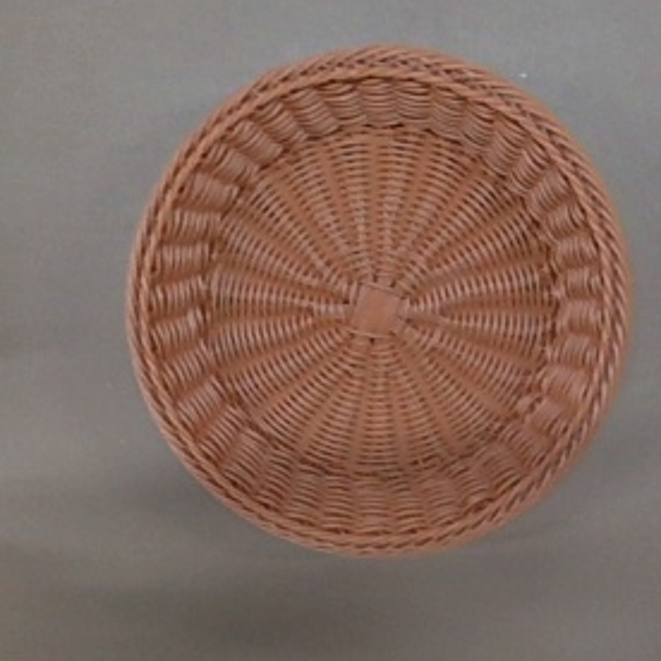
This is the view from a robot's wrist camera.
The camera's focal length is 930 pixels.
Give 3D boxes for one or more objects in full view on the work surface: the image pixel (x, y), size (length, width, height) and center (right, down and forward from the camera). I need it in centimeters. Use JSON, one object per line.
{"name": "round wicker basket", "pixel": [379, 298], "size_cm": [28.2, 28.1, 6.1], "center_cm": [2.8, -0.9, 57.2]}

